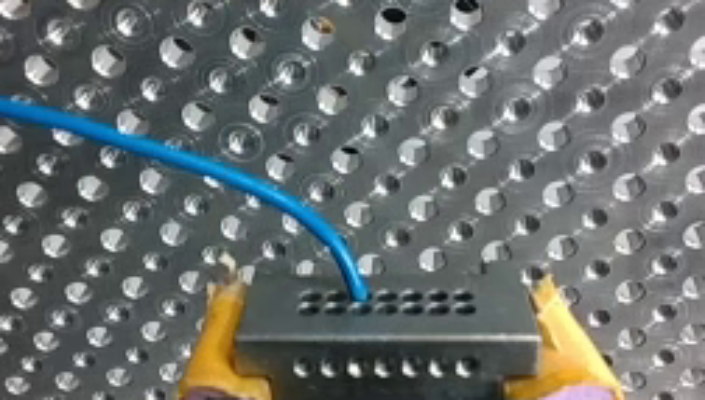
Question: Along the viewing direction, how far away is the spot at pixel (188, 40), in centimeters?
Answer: 23.0

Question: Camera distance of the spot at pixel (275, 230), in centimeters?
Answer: 26.4

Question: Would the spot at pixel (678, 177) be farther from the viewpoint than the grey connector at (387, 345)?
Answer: yep

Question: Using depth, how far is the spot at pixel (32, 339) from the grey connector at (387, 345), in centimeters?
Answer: 22.5

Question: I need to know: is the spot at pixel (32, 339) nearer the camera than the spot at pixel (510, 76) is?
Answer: nope

